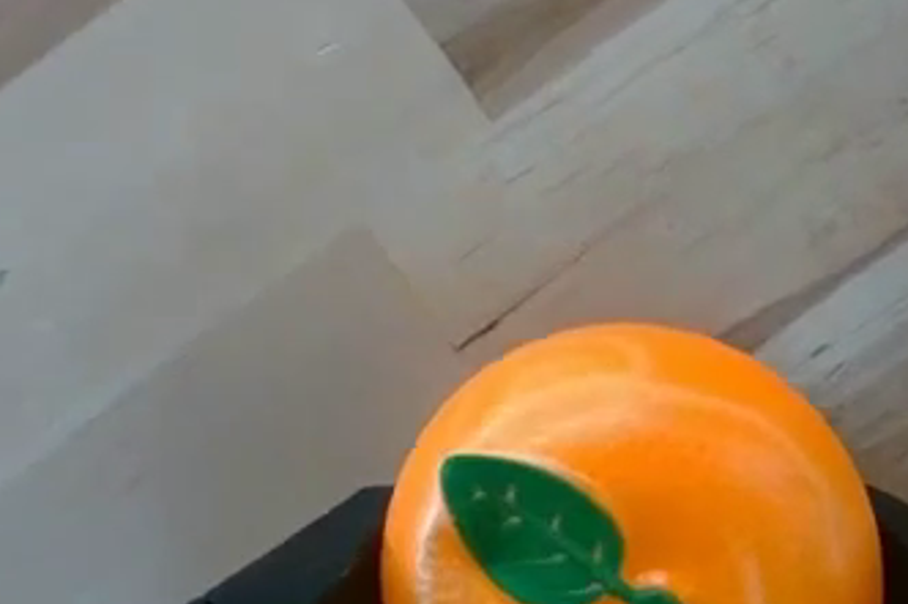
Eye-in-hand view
left/right shift for the toy orange near (x=635, y=550) - left by 0.003 m
